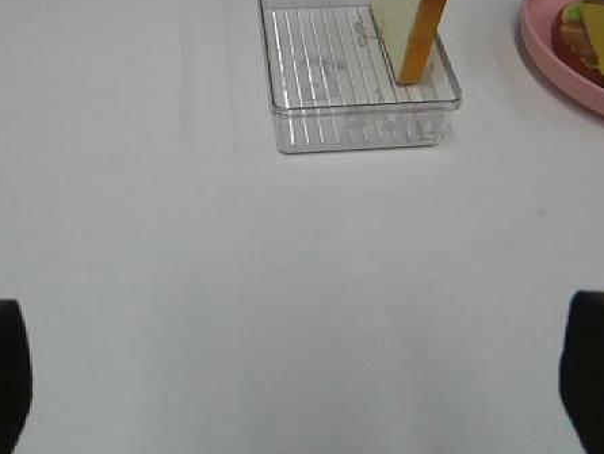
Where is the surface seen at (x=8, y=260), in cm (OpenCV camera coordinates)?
(-18.0, 2.0, 41.5)

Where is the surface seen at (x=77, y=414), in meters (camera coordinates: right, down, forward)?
(-0.117, 0.097, 0.362)

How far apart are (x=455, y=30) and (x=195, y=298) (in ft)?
1.10

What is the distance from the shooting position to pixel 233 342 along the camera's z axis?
0.39m

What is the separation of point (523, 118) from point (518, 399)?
226 millimetres

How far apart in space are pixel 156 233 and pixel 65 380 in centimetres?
10.4

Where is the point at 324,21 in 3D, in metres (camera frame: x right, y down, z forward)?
(0.020, -0.181, 0.575)

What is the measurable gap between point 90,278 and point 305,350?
13.8 centimetres

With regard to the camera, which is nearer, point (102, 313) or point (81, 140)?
point (102, 313)

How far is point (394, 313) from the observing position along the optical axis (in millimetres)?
404

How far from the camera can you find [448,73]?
0.47 metres

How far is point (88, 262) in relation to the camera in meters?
0.42

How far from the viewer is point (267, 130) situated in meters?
0.49

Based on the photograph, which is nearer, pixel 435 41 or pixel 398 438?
pixel 398 438

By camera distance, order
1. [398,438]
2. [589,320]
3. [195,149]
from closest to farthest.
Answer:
1. [589,320]
2. [398,438]
3. [195,149]

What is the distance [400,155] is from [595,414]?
1.236ft

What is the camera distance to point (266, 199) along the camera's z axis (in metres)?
0.45

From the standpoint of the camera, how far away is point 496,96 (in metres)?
0.52

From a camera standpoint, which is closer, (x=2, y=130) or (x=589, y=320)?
(x=589, y=320)

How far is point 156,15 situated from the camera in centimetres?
56.6

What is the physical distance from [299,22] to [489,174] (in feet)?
0.72

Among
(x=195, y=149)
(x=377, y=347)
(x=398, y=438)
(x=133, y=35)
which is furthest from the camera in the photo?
(x=133, y=35)

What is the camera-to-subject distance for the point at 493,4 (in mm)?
595
